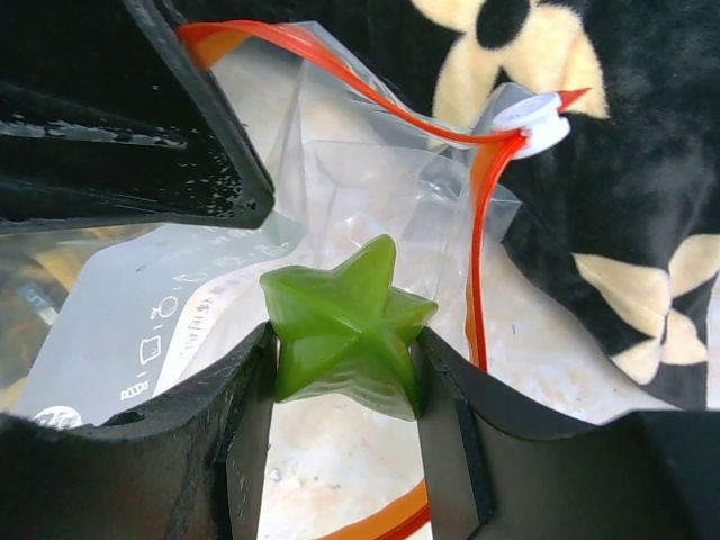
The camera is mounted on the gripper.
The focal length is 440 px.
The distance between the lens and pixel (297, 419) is 12.6 inches.
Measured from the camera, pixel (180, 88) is 3.4 inches away.
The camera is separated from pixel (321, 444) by 12.4 inches.
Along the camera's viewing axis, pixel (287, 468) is 12.2 inches out.
